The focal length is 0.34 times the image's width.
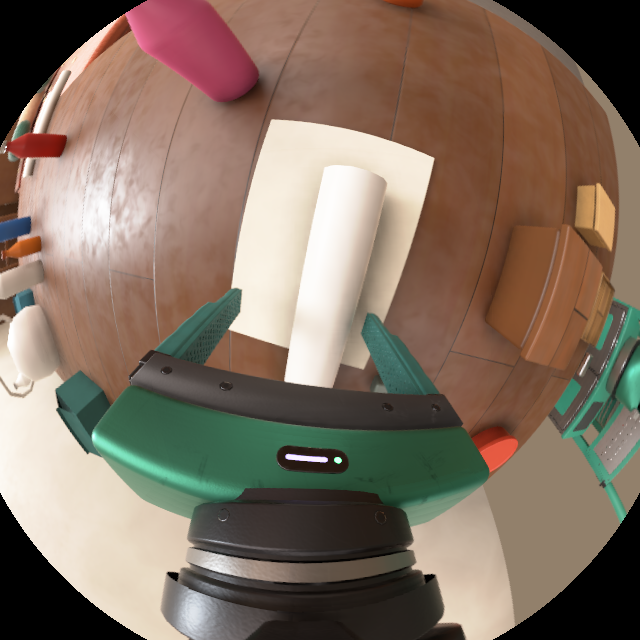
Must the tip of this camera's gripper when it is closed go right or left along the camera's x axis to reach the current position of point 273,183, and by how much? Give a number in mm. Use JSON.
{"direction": "left", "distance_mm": 33}

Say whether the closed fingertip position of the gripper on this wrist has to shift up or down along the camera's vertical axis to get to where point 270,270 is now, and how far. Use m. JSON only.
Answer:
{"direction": "up", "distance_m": 0.046}

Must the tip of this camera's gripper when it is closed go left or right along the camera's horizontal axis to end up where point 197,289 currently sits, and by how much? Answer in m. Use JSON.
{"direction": "left", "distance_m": 0.142}

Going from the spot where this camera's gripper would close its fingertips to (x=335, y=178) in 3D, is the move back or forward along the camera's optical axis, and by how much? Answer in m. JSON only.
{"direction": "back", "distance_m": 0.066}

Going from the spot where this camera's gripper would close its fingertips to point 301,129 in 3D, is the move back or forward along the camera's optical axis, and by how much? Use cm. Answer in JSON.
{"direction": "back", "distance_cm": 4.0}

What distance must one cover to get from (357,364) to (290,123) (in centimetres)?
28.9

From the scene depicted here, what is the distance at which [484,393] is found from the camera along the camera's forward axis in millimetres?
262

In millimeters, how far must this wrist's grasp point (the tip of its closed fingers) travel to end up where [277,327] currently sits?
60

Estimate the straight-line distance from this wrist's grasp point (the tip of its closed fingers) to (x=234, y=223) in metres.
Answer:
0.128

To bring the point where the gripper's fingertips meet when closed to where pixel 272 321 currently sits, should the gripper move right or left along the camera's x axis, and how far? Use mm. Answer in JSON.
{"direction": "left", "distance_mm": 40}

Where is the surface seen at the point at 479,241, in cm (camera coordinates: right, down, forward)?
(18.0, -8.8, 19.0)

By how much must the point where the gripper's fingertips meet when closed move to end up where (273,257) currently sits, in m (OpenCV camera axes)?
(-0.034, -0.059, 0.016)

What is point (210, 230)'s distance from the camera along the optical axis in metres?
0.221

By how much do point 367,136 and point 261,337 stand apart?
0.259 metres

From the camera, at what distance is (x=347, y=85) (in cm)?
14.0

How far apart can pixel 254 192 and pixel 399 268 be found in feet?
0.568

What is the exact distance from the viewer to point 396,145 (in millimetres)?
164

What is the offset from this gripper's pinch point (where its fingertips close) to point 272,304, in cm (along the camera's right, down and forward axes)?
(-3.8, -1.0, 3.6)

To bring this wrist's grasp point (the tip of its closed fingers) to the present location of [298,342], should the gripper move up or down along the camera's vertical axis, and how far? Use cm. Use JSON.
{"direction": "down", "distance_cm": 2.8}

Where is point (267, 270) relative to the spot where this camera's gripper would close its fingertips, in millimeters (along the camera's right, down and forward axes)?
(-41, -46, 22)
